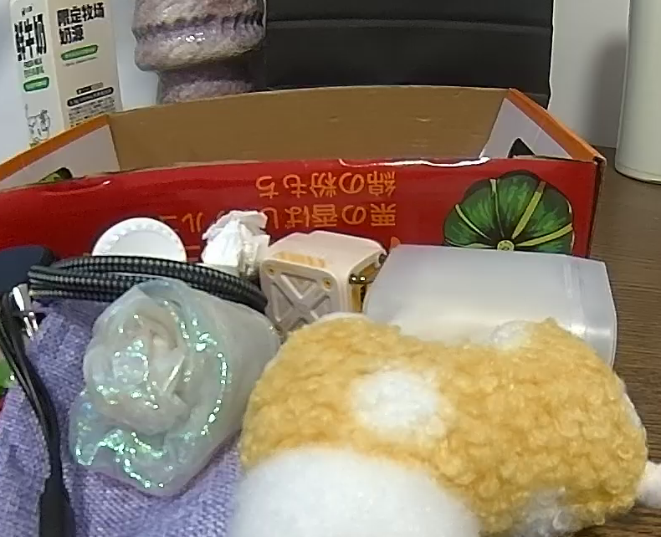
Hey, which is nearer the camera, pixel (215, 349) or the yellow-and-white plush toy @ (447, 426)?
The yellow-and-white plush toy @ (447, 426).
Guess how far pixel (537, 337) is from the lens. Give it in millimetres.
147 mm.
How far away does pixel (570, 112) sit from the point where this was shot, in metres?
0.617 m.
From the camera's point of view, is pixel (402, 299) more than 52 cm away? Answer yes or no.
No.
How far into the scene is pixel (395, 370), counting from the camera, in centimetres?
12.6 cm.
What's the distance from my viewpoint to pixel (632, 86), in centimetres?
46.8 cm.
